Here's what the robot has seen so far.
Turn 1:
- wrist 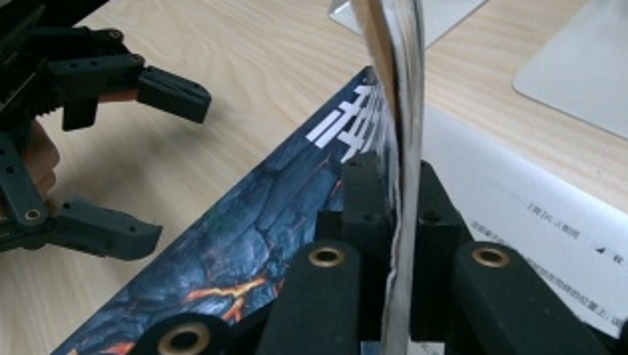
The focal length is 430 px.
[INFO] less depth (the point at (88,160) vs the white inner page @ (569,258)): white inner page @ (569,258)
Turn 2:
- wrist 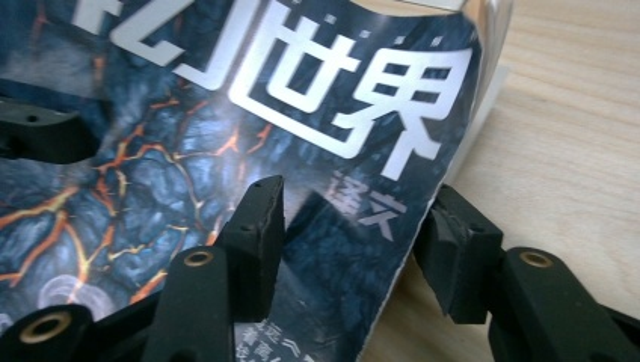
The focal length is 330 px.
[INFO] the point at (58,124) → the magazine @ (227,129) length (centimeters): 5.8
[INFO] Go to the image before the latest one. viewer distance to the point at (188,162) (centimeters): 26.5
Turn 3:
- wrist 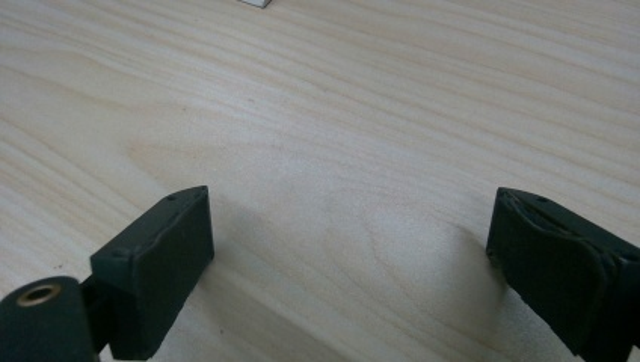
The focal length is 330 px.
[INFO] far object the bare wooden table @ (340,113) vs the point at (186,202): bare wooden table @ (340,113)
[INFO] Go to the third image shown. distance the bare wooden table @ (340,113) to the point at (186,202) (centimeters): 7.1
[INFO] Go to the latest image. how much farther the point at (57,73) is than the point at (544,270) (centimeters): 6.9
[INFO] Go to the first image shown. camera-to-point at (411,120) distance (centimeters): 7.8
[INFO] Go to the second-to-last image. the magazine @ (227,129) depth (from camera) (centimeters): 11.1
